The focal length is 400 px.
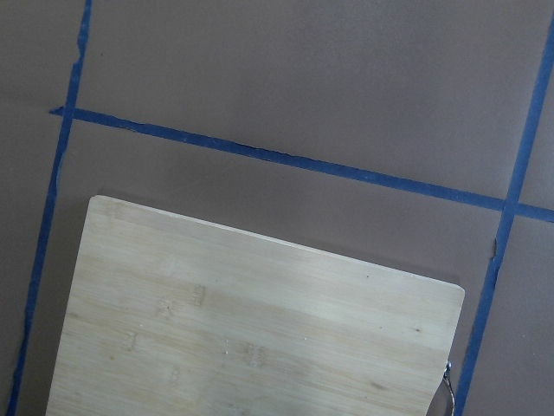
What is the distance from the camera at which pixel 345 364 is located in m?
0.347

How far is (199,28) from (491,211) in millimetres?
306

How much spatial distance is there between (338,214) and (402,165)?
0.230 feet

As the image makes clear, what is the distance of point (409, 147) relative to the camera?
351mm

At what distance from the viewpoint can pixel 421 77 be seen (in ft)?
1.145

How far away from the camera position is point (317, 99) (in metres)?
0.357

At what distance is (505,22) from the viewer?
1.124 feet

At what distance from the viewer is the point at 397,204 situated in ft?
1.158

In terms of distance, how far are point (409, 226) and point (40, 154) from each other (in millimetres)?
348

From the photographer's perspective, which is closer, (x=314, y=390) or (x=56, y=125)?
(x=314, y=390)

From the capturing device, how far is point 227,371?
356 mm

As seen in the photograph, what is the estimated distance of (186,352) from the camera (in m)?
0.358

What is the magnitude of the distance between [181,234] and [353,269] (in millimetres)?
155

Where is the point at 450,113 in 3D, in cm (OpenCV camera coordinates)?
(15.0, -8.1, 34.8)

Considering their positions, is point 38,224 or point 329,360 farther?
point 38,224

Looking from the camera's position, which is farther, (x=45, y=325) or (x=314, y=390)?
(x=45, y=325)

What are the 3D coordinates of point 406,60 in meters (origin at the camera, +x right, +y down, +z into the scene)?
(0.112, -0.128, 0.350)

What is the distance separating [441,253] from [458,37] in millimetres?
188

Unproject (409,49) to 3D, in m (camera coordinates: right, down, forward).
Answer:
(0.115, -0.137, 0.349)

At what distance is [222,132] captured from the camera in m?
0.364
